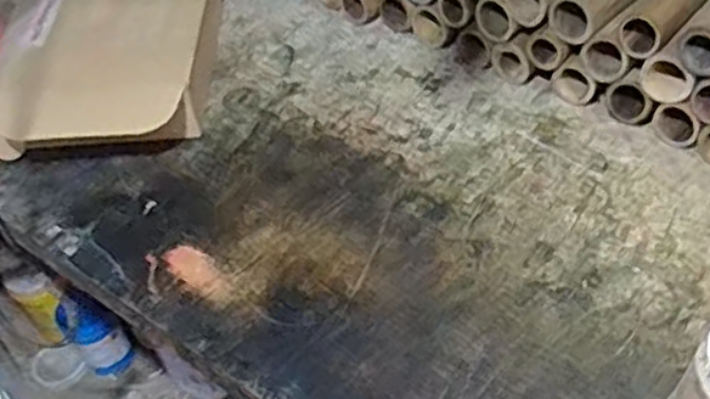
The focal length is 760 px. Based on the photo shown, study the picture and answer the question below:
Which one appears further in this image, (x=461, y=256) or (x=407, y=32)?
(x=407, y=32)

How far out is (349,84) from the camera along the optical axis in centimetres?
95.9

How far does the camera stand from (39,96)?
878 millimetres

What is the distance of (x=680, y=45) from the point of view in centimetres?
77.5

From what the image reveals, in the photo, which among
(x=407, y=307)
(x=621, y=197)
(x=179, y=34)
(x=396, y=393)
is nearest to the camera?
(x=396, y=393)

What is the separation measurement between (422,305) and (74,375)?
83.0cm

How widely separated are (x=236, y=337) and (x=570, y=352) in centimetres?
30.4

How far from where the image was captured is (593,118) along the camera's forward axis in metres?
0.885

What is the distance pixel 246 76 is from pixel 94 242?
0.298m

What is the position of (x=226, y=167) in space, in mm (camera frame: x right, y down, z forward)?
(-139, -35, 872)

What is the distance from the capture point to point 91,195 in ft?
2.792

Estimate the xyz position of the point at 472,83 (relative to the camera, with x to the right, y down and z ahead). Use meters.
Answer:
(0.150, -0.146, 0.954)

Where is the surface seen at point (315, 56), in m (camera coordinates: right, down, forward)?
(-0.047, -0.184, 1.006)

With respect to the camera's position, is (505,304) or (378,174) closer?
(505,304)

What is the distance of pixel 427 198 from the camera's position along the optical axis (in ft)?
2.651

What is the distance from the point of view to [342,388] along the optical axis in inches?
25.90

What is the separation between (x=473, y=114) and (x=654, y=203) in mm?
240

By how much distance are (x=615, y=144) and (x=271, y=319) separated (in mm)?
439

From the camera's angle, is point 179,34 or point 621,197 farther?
point 179,34

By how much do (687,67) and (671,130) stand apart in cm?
10.0

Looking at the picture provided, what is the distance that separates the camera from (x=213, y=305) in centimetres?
73.4

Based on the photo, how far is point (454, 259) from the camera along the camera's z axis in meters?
0.747

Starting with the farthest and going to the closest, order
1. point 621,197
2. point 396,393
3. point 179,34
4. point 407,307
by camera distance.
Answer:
point 179,34, point 621,197, point 407,307, point 396,393
